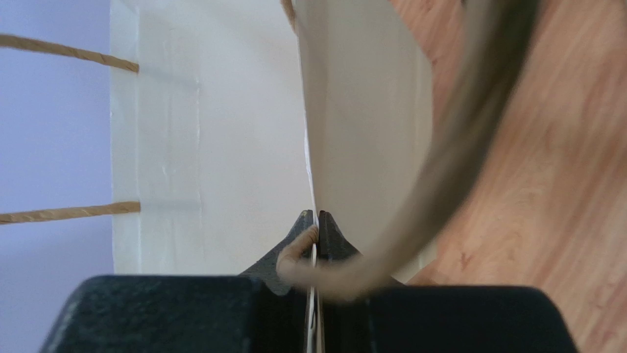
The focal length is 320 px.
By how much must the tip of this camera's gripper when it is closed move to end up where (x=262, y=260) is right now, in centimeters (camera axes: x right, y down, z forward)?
(-1.5, 0.3, -6.1)

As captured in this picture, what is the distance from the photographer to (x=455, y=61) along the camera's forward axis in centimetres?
46.4

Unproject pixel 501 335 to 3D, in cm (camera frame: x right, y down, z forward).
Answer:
(1.7, 1.5, 3.0)

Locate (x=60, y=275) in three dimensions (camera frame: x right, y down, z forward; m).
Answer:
(-0.460, 0.172, 0.563)

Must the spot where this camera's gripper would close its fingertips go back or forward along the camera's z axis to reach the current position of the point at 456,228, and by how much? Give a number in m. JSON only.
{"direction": "forward", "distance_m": 0.271}

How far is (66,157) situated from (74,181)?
0.140 feet

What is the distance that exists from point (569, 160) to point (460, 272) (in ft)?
0.592

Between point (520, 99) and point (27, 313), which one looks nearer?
point (520, 99)

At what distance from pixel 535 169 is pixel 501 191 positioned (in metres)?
0.044

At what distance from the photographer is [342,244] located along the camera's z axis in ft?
0.330

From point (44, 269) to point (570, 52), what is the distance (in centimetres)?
84.7

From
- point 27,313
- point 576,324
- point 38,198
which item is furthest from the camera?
point 27,313

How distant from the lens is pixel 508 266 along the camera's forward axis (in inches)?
14.72

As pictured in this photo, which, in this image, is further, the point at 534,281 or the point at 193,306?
the point at 534,281

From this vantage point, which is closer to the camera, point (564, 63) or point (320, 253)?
point (320, 253)

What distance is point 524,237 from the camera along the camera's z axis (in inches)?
14.57

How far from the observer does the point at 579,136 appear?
0.355 metres

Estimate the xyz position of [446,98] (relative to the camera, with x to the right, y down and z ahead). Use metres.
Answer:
(0.186, -0.117, 0.460)

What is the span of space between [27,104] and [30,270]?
28.1cm

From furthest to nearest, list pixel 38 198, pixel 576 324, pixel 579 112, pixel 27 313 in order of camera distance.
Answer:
1. pixel 27 313
2. pixel 38 198
3. pixel 579 112
4. pixel 576 324

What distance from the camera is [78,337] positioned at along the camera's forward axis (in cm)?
3.0

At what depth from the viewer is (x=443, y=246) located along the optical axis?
0.426m

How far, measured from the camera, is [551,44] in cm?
38.9

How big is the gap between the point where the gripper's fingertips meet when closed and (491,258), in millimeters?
329

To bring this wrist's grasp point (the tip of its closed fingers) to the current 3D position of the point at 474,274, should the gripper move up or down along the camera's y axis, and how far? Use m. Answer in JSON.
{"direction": "down", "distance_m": 0.100}

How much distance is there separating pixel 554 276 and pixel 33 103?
2.328 feet

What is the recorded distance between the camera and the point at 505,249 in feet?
1.244
